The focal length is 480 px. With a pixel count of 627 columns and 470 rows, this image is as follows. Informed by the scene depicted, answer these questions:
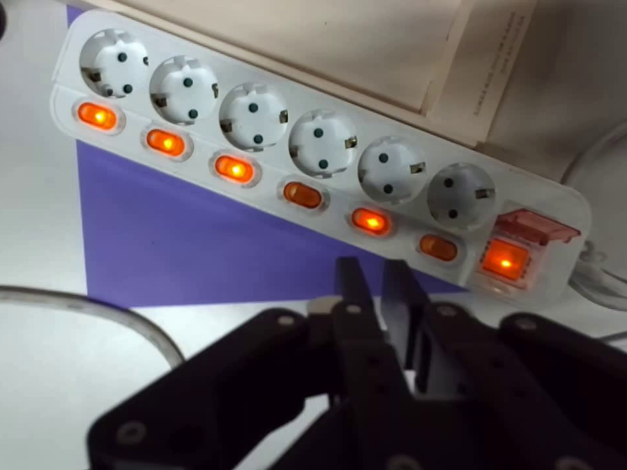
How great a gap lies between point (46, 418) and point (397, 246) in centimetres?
25.8

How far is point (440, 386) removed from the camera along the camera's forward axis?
4.61 inches

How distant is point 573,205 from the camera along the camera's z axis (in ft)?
0.91

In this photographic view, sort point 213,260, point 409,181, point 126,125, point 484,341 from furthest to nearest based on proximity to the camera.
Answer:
point 213,260, point 409,181, point 126,125, point 484,341

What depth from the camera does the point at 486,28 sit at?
28.3 centimetres

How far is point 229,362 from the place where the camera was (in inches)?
4.01

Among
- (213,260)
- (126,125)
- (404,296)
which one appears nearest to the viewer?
(404,296)

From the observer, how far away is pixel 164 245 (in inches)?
12.18

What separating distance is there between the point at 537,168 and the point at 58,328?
33.0 centimetres

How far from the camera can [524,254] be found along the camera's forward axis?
283 mm

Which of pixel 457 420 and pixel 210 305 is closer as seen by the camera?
pixel 457 420

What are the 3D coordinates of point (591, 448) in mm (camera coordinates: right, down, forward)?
(42, 33, 75)

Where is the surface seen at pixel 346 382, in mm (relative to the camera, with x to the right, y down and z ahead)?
(6, 29, 93)

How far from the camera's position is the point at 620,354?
0.372 ft

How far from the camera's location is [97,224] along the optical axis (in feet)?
1.00

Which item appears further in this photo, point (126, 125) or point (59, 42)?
point (59, 42)

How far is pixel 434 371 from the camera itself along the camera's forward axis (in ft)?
0.41

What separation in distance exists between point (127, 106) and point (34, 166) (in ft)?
0.29

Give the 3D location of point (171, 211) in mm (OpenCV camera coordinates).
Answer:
(-93, -15, 308)

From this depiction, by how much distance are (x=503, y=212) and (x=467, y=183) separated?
0.089 feet

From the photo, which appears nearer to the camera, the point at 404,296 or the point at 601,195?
the point at 404,296

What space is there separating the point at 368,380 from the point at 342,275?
0.217 ft

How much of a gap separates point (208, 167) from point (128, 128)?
5.1 centimetres
